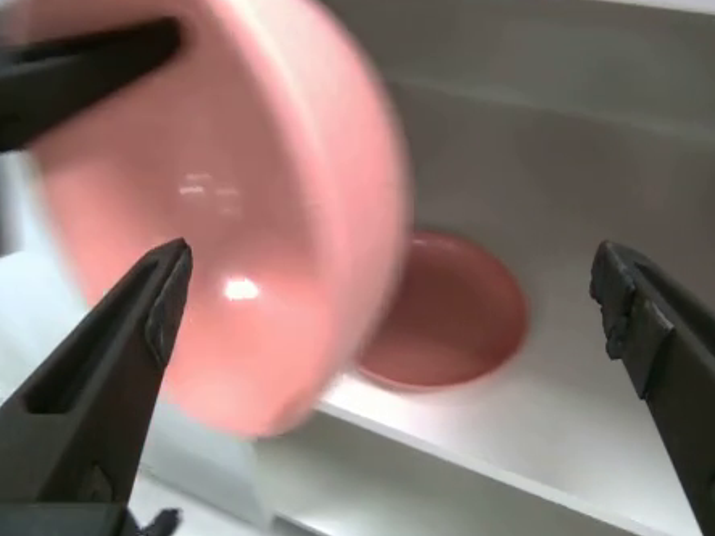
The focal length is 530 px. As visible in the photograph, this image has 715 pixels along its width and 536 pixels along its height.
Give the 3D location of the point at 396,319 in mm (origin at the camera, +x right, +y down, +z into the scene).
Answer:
(30, 40, 406)

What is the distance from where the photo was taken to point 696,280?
1.379 ft

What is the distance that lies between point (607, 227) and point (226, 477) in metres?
0.44

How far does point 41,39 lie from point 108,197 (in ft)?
0.19

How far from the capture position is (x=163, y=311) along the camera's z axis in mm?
102

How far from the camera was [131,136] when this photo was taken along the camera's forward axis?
18.0cm

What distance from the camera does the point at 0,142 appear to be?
15.2 cm

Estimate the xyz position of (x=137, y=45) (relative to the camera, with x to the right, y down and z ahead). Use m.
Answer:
(-0.063, -0.063, 0.149)

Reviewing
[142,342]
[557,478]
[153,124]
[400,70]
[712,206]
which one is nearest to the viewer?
[142,342]

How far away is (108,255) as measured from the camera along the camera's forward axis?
19.4cm

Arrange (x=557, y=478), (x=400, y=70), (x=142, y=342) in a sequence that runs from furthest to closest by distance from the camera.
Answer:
(x=400, y=70) > (x=557, y=478) > (x=142, y=342)

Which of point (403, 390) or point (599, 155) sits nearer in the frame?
point (403, 390)

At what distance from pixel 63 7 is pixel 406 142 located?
46.0cm

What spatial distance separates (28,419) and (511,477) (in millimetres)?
309

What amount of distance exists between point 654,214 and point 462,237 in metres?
0.18

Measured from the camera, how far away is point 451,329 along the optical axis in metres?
0.40

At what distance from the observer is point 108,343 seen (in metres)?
0.09

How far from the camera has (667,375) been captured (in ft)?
0.30

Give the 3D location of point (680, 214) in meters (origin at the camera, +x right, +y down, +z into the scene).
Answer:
(0.292, -0.048, 0.471)

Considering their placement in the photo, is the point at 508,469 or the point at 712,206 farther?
the point at 712,206

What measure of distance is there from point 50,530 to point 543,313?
379 millimetres

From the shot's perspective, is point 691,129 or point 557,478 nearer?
point 557,478

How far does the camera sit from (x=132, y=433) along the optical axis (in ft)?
0.29
